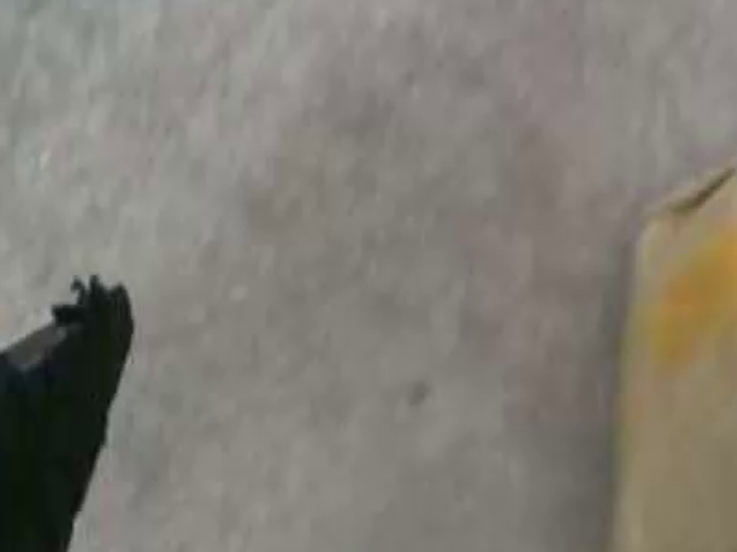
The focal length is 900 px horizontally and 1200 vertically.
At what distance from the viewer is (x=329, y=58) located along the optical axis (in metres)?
0.226

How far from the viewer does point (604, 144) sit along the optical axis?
0.693ft

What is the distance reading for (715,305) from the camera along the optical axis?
0.166 meters

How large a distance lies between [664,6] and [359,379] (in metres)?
0.101

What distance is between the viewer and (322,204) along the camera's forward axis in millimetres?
218

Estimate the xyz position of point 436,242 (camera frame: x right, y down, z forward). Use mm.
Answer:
(16, -6, 212)

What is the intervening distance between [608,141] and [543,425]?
0.054 meters

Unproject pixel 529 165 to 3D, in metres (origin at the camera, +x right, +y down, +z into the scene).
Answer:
(0.039, -0.020, 0.213)

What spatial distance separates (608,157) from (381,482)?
7.8 centimetres

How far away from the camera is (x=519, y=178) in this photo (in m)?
0.212

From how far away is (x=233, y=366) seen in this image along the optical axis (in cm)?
21.2

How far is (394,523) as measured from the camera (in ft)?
0.652

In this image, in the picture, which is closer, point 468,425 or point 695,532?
point 695,532

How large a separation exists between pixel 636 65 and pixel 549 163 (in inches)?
1.11

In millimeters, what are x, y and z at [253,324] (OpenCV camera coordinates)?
(-26, 9, 214)

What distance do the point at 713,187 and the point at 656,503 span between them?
5.6 centimetres

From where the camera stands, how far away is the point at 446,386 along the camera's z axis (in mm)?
204

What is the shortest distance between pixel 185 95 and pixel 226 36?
0.015m

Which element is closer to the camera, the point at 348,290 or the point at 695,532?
the point at 695,532

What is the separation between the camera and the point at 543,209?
0.688 feet
